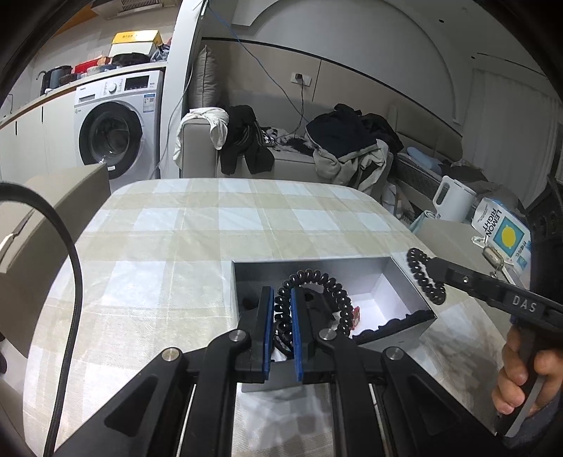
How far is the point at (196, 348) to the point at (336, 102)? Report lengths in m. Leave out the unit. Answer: 2.104
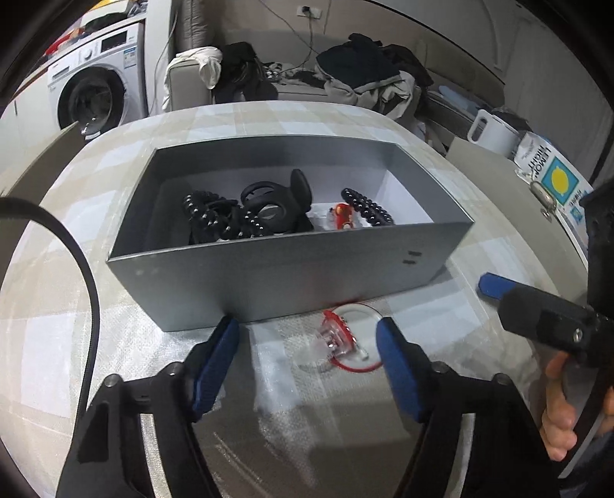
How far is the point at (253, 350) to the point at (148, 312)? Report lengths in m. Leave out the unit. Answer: 0.058
